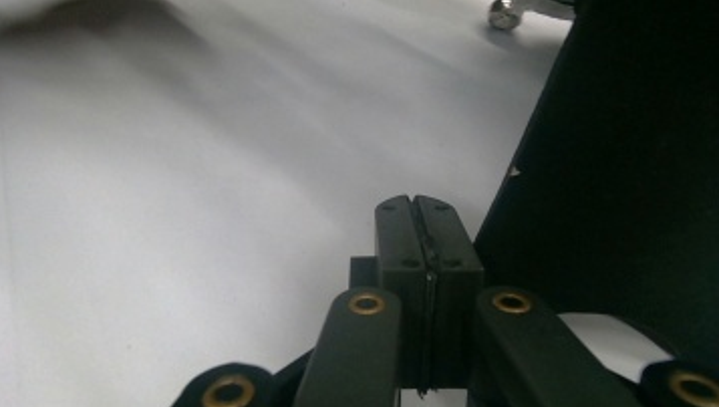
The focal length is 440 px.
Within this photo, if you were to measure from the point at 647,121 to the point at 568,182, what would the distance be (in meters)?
0.028

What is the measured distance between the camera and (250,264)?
0.381ft

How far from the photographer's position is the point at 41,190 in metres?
0.131

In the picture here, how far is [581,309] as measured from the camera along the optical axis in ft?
0.274

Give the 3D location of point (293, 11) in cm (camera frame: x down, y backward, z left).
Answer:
(-7.5, -17.2, 2.6)

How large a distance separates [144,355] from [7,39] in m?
0.141

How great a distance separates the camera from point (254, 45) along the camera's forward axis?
16.2 cm

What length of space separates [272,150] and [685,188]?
0.107 m

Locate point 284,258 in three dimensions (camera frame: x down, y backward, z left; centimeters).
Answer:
(1.5, -11.7, 2.0)

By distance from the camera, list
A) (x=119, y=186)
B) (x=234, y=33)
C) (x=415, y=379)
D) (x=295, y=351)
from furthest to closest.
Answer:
(x=234, y=33) → (x=119, y=186) → (x=295, y=351) → (x=415, y=379)

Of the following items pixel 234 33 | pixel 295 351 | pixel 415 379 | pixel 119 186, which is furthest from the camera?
pixel 234 33

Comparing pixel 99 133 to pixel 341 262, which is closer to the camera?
pixel 341 262

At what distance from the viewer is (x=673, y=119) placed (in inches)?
3.32

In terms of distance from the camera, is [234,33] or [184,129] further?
[234,33]

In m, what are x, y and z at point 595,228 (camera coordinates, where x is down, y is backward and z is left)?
(0.004, -0.075, -0.041)

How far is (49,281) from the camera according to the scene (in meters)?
0.116

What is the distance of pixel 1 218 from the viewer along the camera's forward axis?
0.127m

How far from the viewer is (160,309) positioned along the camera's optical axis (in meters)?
0.111

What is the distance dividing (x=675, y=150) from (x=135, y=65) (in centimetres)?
16.5

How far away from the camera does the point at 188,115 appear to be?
145 millimetres

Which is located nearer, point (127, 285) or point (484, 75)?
point (127, 285)

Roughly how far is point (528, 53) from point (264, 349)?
13.2 cm

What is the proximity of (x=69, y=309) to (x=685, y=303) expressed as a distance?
141 millimetres
